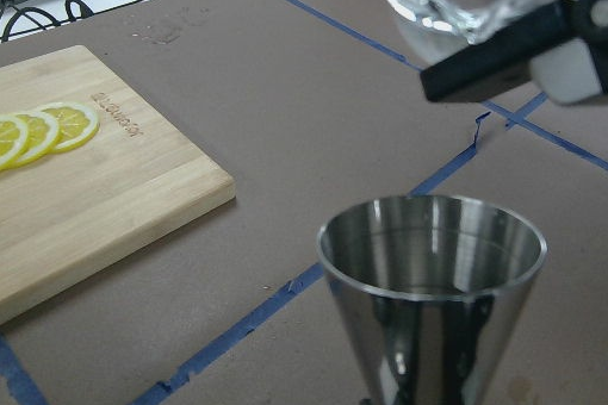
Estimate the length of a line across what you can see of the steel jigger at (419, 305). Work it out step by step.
Real size: about 4.1 cm
Opposite edges: (336, 305), (523, 305)
Size in pixels = 523 - 336 = 187 px
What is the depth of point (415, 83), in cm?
52.7
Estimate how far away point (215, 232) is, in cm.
36.3
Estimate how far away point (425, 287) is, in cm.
14.7
